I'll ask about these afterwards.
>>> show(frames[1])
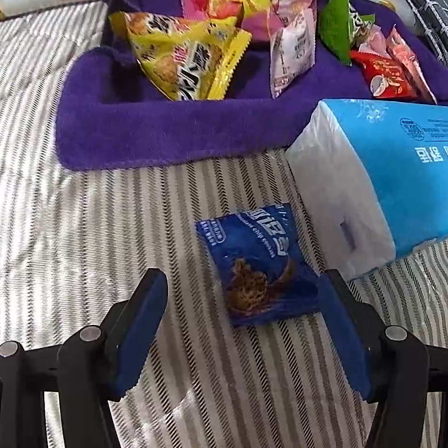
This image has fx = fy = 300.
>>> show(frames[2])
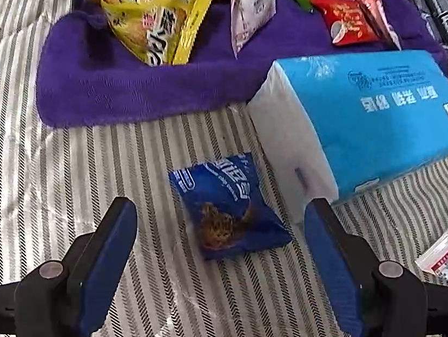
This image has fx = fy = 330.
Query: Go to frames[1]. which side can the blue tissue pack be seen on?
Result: right
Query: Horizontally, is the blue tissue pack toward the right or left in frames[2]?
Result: right
